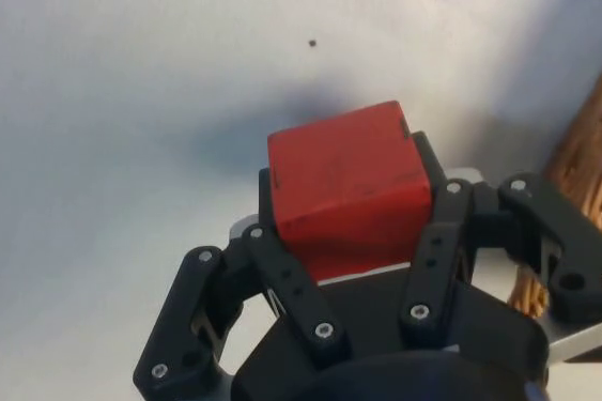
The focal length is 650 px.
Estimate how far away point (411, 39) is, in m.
0.255
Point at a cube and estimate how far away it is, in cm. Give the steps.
Position in the image: (348, 176)
Edges: (273, 214), (426, 174)
Apparent size = √((426 − 273)² + (214 − 174)²) = 158 px
Actual size ≈ 4.3 cm
Distance = focal length × actual size ÷ apparent size = 650 × 4.3 ÷ 158 = 17.7 cm
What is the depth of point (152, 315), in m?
0.357
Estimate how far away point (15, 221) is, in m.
0.303
